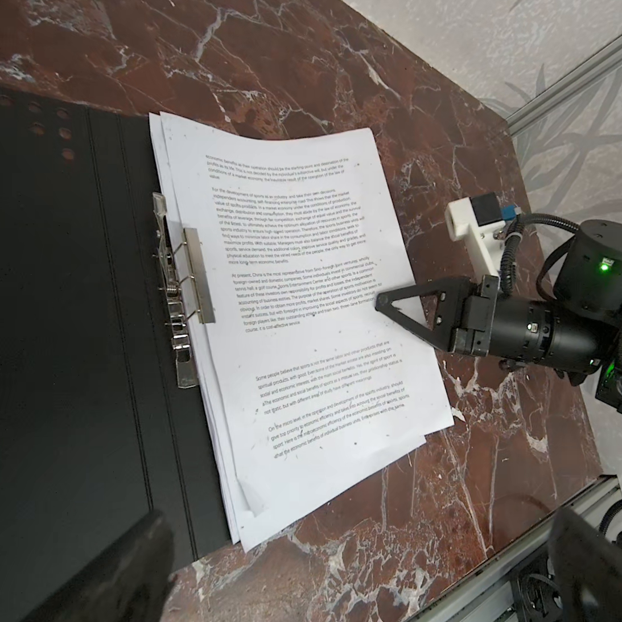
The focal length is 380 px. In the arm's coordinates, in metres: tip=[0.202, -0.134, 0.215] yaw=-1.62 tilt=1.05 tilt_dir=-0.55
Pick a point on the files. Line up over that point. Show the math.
Files: pixel (307, 303)
Going straight down, the gripper lands at: (143, 507)
Error right in the picture: about 0.106 m
Error up in the picture: about 0.158 m
Picture right, in the arm's axes = (cos(yaw), sin(yaw)) = (cos(-1.62), sin(-1.62)) = (-0.049, -0.999)
Picture up, in the arm's axes = (-sin(yaw), cos(yaw)) = (0.999, -0.049)
Move = error right * picture right + error up * picture up = 0.106 * (-0.049, -0.999) + 0.158 * (0.999, -0.049) = (0.153, -0.114) m
New position = tip + move = (0.202, -0.134) + (0.153, -0.114) = (0.355, -0.248) m
Distance to move = sqrt(0.153^2 + (-0.114)^2) = 0.191 m
Lined up before moving (within 0.02 m)? 0.191 >= 0.02, so no
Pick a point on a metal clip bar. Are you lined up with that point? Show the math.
Metal clip bar: pixel (176, 292)
Going straight down, the gripper lands at: (143, 507)
Error right in the picture: about -0.007 m (as if seen from straight overhead; perspective puts the point's pixel right of the landing spot)
Error up in the picture: about 0.134 m
Picture right, in the arm's axes = (cos(yaw), sin(yaw)) = (cos(-1.62), sin(-1.62)) = (-0.049, -0.999)
Picture up, in the arm's axes = (-sin(yaw), cos(yaw)) = (0.999, -0.049)
Move = error right * picture right + error up * picture up = -0.007 * (-0.049, -0.999) + 0.134 * (0.999, -0.049) = (0.134, 0.000) m
New position = tip + move = (0.202, -0.134) + (0.134, 0.000) = (0.336, -0.134) m
Distance to move = sqrt(0.134^2 + 0.000^2) = 0.134 m
Lined up (within 0.02 m)? 0.134 >= 0.02, so no
